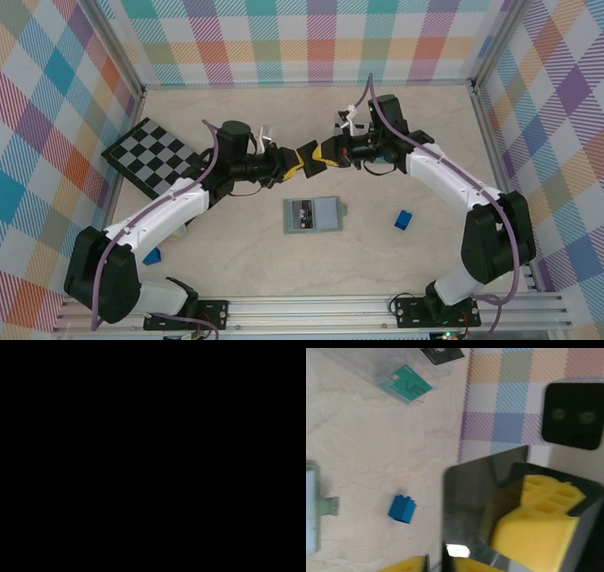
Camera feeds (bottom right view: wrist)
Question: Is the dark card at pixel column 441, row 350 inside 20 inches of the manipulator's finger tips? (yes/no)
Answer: Yes.

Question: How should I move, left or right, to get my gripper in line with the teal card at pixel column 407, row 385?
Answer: Should be left.

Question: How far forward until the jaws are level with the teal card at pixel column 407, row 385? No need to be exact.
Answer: Around 12 inches to go.

